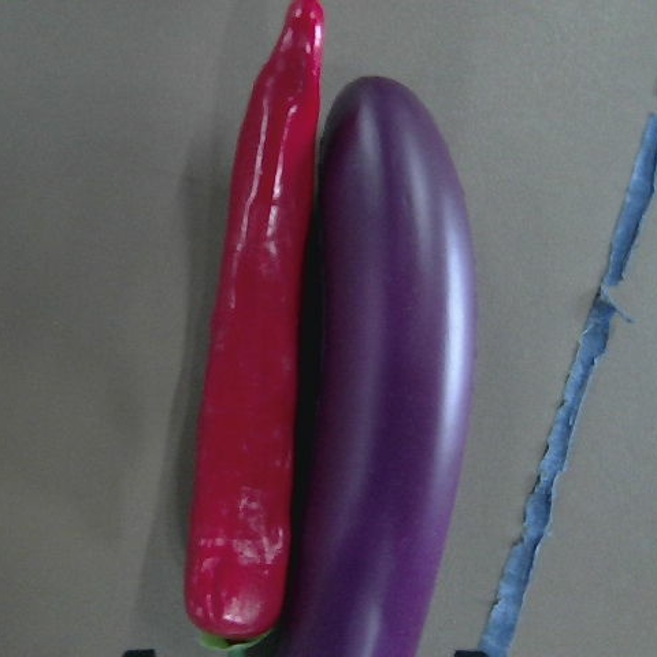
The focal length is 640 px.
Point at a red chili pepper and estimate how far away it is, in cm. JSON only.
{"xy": [238, 541], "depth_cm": 17.4}
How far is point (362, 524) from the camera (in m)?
0.166
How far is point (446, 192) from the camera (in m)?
0.174
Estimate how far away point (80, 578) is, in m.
0.200
